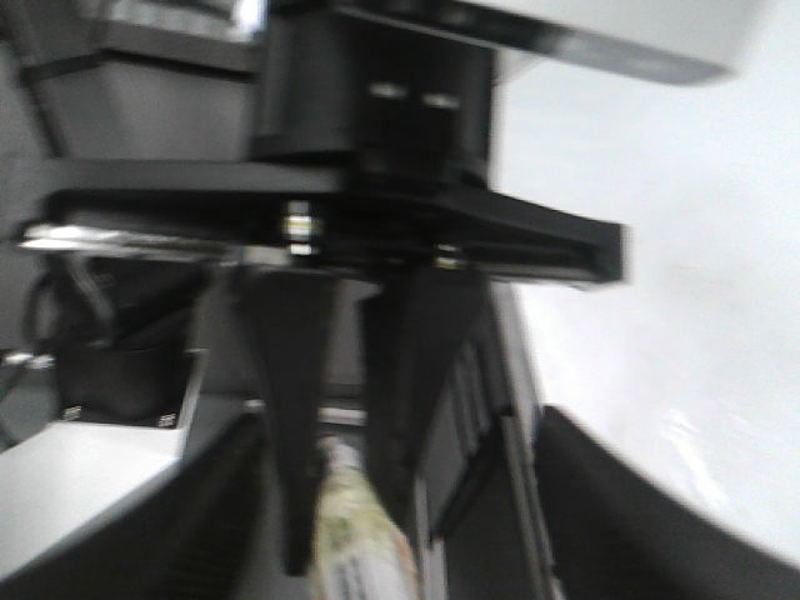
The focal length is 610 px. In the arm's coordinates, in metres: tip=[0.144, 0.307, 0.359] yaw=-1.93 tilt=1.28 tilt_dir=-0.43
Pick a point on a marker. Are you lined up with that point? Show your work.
Marker: at (356, 539)
Where the gripper would land, going straight down: (392, 497)
Gap right in the image: about -0.007 m
Gap up in the image: about -0.011 m
Image right, in the arm's axes = (cos(yaw), sin(yaw)) = (cos(-1.93), sin(-1.93)) = (-0.352, -0.936)
Image up, in the arm's axes = (-sin(yaw), cos(yaw)) = (0.936, -0.352)
Move = gap right * image right + gap up * image up = -0.007 * (-0.352, -0.936) + (-0.011) * (0.936, -0.352) = (-0.008, 0.010) m
Goal = tip + move = (0.144, 0.307) + (-0.008, 0.010) = (0.136, 0.317) m
Length of the move = sqrt((-0.008)^2 + 0.010^2) = 0.013 m
Lined up (within 0.02 m)? 0.013 < 0.02, so yes
